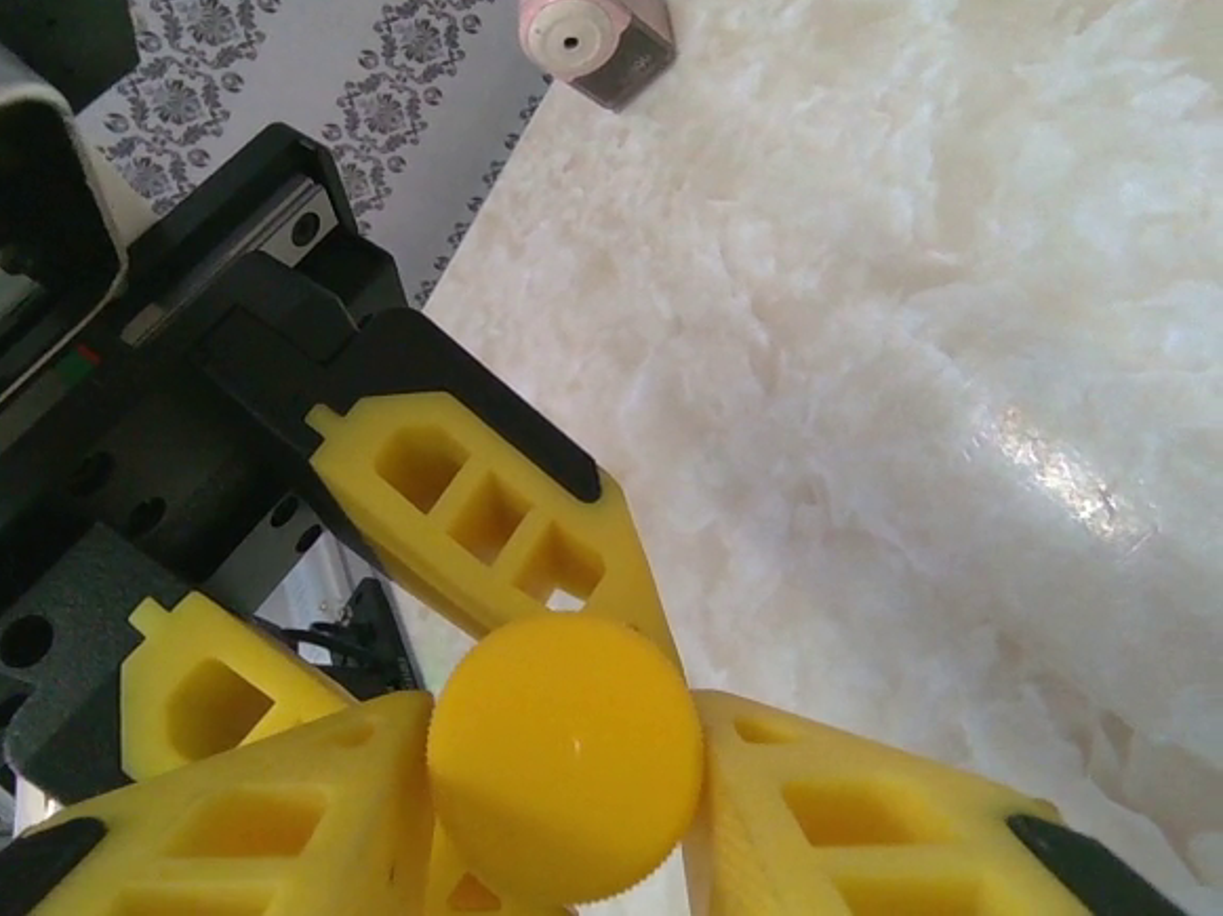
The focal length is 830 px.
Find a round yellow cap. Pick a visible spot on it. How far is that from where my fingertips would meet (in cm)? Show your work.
Where the fingertips would meet: at (555, 732), depth: about 9.3 cm
Round yellow cap: at (565, 742), depth: about 7.3 cm
Ahead = object depth - fingertip depth = 7.3 - 9.3 = -2.0 cm
Right of the fingertips: about 0.1 cm
Down from the fingertips: about -0.7 cm
Straight-line distance = sqrt(ahead^2 + right^2 + down^2) = sqrt((-2.0)^2 + 0.1^2 + (-0.7)^2) = 2.1 cm
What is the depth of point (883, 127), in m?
0.361
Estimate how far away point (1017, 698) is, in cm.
26.5
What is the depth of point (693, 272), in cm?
42.8
